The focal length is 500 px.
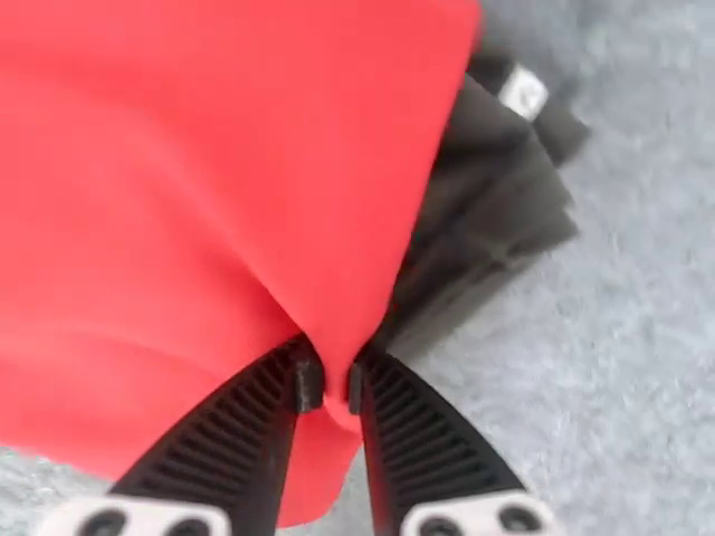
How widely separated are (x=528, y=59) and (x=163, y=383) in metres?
0.146

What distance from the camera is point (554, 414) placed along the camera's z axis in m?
0.206

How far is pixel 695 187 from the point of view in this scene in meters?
0.161

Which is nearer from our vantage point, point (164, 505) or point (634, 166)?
point (164, 505)

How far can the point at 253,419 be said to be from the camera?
100mm

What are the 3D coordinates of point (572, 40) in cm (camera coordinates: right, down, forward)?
(5.7, -6.4, 14.1)

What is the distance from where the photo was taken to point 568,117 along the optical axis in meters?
0.150

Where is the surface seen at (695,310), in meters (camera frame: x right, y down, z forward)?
(0.118, 0.015, 0.182)

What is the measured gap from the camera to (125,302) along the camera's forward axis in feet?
0.491

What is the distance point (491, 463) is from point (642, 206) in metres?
0.115

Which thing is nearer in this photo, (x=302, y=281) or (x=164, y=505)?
(x=164, y=505)

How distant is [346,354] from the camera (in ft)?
0.446

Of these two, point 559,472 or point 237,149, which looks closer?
point 237,149

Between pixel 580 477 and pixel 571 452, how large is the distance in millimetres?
16

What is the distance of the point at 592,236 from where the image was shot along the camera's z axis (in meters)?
0.169

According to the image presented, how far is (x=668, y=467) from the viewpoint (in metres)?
0.219

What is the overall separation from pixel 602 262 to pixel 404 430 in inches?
4.33

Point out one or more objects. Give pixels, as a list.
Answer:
- black shirt (480,223)
- red shirt (213,190)
